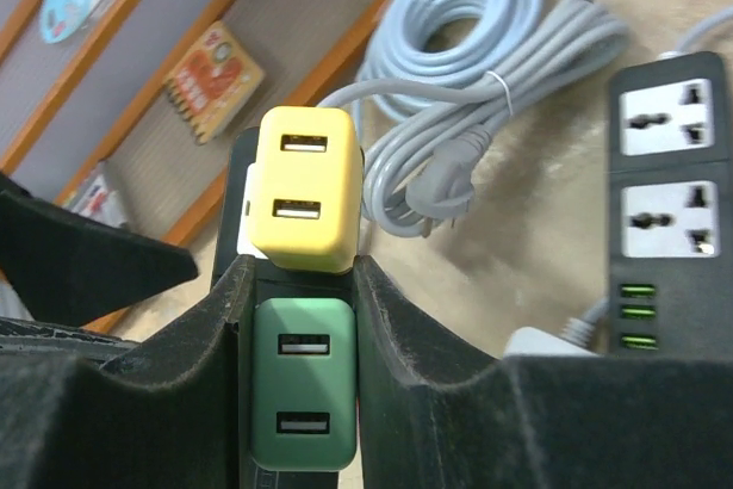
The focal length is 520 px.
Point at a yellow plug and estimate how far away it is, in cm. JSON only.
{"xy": [308, 179], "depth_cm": 12.4}
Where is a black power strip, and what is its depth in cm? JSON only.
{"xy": [676, 285], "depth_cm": 21.6}
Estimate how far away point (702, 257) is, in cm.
21.2
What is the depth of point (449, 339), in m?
0.087
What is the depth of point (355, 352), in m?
0.118
